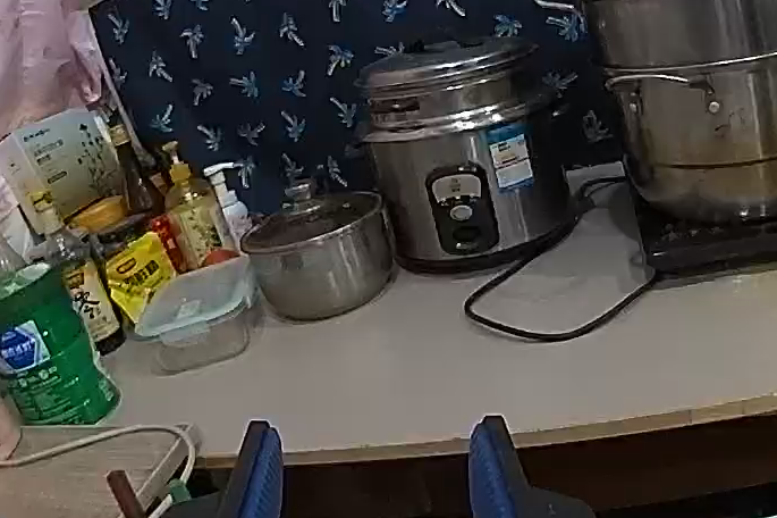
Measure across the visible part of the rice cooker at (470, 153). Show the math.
Physical size: about 22.4 cm
Opposite edges: (375, 169), (555, 140)
Apparent size = sqrt((555 - 375)^2 + (169 - 140)^2) = 182 px
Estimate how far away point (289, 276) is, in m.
0.86
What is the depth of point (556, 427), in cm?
54.1
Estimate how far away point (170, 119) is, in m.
1.21
